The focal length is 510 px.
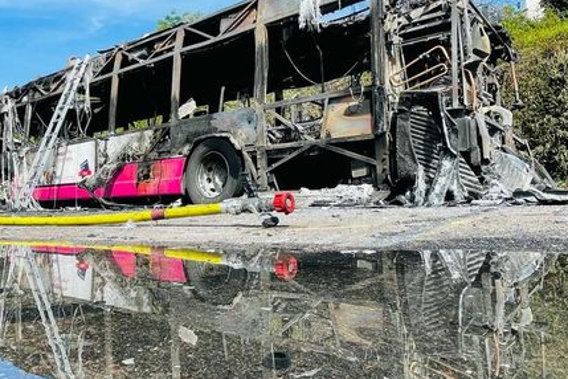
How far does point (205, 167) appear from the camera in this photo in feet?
25.7

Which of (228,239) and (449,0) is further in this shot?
(449,0)

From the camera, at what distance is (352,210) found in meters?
5.86

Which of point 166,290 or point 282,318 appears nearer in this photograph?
point 282,318

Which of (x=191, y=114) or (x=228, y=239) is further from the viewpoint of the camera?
(x=191, y=114)

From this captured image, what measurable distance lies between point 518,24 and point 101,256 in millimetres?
17754

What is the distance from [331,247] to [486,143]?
376 cm

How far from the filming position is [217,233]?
4.57m

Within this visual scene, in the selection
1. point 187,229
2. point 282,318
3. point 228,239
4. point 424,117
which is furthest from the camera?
point 424,117

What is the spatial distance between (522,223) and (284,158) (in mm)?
3487

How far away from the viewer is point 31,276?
9.79ft

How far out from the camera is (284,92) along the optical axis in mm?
11139

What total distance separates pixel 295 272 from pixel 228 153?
15.6 feet

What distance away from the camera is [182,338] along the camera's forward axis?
1747 millimetres

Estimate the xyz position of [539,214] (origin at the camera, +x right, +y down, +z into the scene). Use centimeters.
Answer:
(226, 21, 479)

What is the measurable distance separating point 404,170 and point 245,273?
388 centimetres

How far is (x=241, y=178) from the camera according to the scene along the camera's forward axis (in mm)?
7134

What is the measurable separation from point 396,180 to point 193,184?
9.95 ft

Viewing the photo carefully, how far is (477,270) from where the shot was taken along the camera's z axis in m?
2.70

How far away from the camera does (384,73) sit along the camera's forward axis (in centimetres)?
636

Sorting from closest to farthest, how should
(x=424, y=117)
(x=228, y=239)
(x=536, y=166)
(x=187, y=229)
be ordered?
1. (x=228, y=239)
2. (x=187, y=229)
3. (x=424, y=117)
4. (x=536, y=166)

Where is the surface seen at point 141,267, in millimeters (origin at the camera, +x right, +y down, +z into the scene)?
(-899, 487, 3175)

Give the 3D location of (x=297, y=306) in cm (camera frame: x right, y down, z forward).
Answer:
(5, 48, 212)
